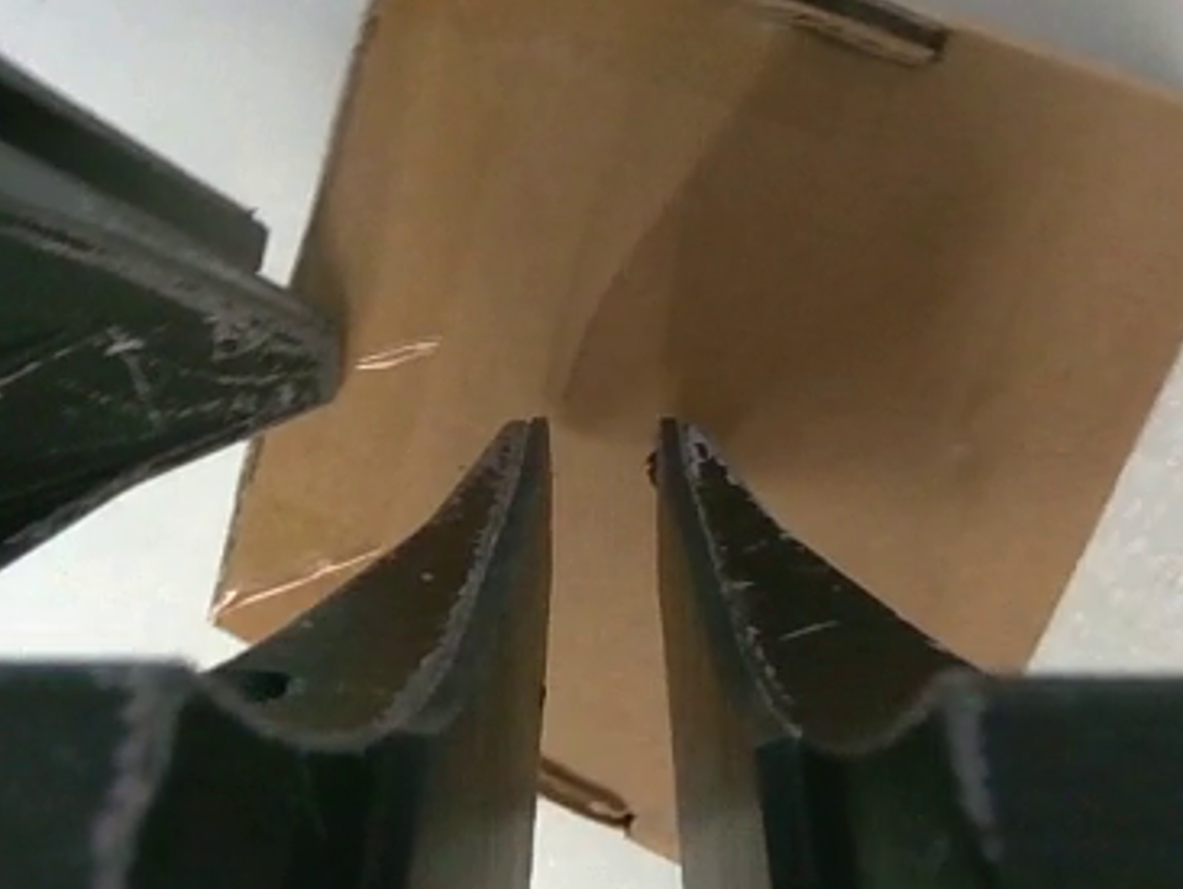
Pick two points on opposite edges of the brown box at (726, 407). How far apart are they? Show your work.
Actual size ≈ 10.0 cm
Edge pixels: (301, 267), (1090, 528)
Apparent size = sqrt((1090 - 301)^2 + (528 - 267)^2) = 831 px
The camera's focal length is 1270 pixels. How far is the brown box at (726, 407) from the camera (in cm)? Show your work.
Distance from the camera = focal length * actual size / apparent size = 1270 * 10.0 / 831 = 15.3 cm
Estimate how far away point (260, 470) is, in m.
0.171
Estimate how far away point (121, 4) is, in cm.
23.5
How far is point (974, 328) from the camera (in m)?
0.140
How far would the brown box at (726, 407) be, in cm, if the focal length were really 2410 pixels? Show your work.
Distance from the camera = focal length * actual size / apparent size = 2410 * 10.0 / 831 = 29.0 cm
